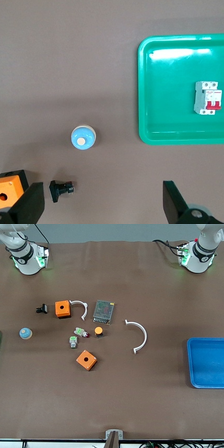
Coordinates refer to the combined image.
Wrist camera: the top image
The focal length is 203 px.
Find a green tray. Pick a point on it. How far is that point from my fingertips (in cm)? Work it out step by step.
Where the fingertips would meet: pixel (103, 185), depth ≈ 16.4 cm
Green tray: pixel (167, 90), depth ≈ 51.2 cm
Ahead = object depth - fingertip depth = 51.2 - 16.4 = 34.8 cm
Right of the fingertips ≈ 14.1 cm
Down from the fingertips ≈ -11.4 cm
Distance = √(ahead² + right² + down²) = √(34.8² + 14.1² + (-11.4)²) = 39.2 cm
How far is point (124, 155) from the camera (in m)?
0.55
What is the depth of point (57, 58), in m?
0.50
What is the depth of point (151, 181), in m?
0.56
